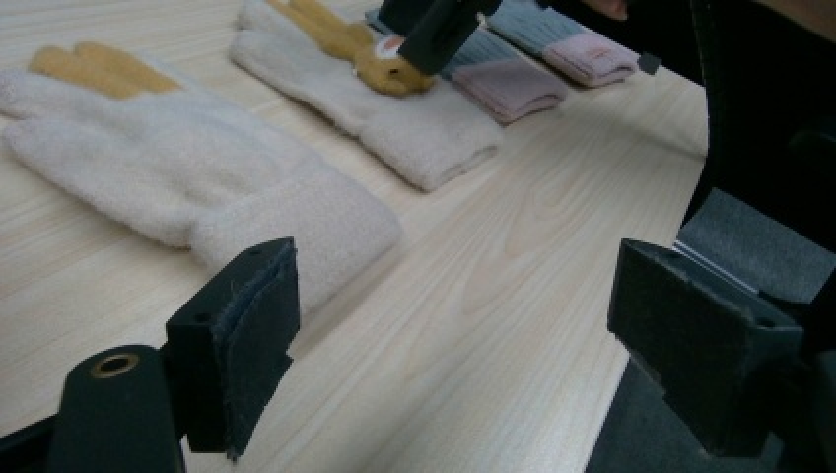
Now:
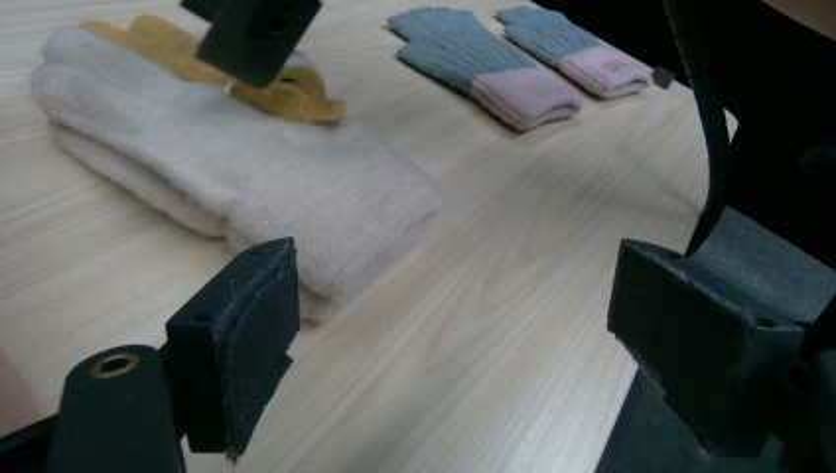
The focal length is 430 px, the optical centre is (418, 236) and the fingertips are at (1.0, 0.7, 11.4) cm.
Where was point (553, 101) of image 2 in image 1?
[535, 91]
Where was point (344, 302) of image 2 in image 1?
[319, 309]
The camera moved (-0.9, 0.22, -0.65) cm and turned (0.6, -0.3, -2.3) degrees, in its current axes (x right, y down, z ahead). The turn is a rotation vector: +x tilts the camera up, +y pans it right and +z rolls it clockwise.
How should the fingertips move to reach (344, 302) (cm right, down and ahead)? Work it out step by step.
Match in image 1: (319, 309)
Lens distortion: small
Without the rotation = (319, 309) rotated by (-0.6, 0.3, 2.3) degrees = (318, 310)
Disparity in x = 318 - 344 = -26 px
Pixels from centre = 318 - 418 = -100 px
Depth = (focal length × move right - pixels from centre × move ahead) / disparity = (430 × (-0.9) - (-100) × (-0.65)) / (-26) = (-387 - 65) / (-26) = -452 / (-26) = 17.4 cm
Right of the camera = (x - centre x) × depth / focal length = (344 - 418) × 17.4 / 430 = -3.0 cm
Down from the camera = (y - centre y) × depth / focal length = (302 - 236) × 17.4 / 430 = 2.7 cm
Offset = (right, down, depth) - fingertips = (-3.0, 2.7, 17.4) - (1.0, 0.7, 11.4) = (-4.0, 2.0, 6.0) cm
Between the fingers? no
